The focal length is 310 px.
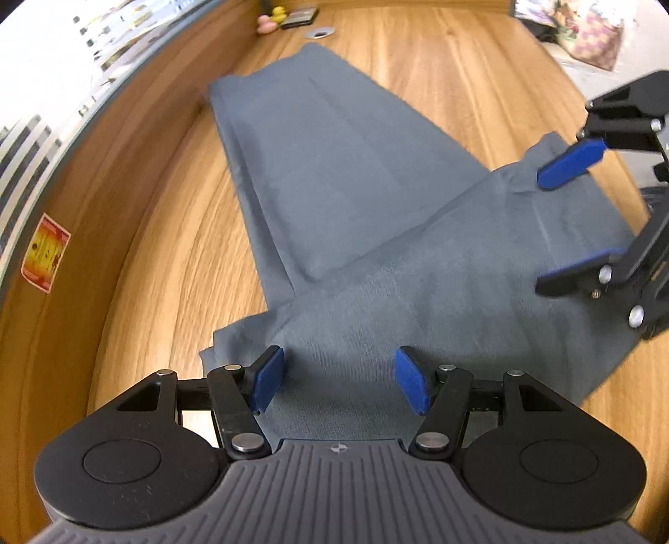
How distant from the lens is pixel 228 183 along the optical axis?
29.4 centimetres

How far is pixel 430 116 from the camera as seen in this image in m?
0.287

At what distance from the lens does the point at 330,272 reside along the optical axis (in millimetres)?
219

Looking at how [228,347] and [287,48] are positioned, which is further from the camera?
[287,48]

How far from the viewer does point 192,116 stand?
38.6cm

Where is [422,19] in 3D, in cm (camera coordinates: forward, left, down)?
(45.3, -17.0, -53.6)

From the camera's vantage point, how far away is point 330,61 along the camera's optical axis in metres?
0.375

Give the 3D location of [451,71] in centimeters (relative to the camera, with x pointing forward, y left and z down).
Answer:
(33.0, -15.1, -28.1)

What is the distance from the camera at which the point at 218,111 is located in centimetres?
35.7

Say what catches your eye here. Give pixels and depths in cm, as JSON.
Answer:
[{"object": "garment", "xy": [335, 176], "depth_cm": 26.1}, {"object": "table", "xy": [167, 251], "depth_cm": 27.3}]

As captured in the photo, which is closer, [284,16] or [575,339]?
[575,339]

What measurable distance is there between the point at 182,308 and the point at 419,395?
0.211 meters

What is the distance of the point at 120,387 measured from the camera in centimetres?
21.5

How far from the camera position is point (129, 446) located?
0.165 feet

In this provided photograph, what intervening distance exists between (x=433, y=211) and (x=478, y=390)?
0.164 metres

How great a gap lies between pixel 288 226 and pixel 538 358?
0.675 ft

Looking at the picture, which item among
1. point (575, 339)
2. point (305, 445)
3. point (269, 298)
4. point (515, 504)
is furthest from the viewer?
point (269, 298)

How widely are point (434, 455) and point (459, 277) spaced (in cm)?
14.2
